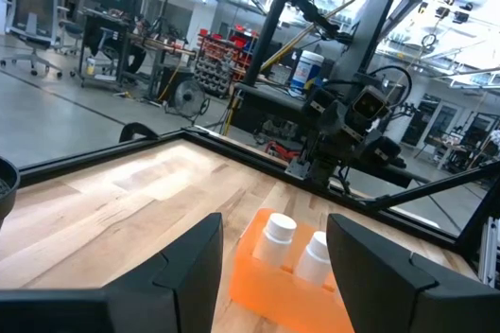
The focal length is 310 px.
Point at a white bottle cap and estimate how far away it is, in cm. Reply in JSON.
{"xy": [280, 228], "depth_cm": 38.7}
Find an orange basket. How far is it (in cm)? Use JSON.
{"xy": [301, 306], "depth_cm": 30.6}
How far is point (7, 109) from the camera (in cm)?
239.9
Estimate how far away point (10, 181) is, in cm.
24.8
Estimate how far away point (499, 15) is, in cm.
365.1
